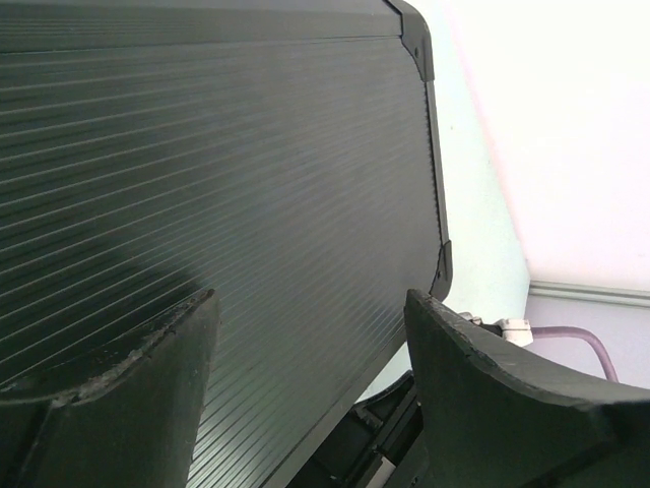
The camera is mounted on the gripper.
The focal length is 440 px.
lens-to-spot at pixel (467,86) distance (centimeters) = 60.6
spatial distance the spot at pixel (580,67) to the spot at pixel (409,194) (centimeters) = 43.6
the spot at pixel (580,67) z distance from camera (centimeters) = 55.7
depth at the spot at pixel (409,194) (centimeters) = 27.3
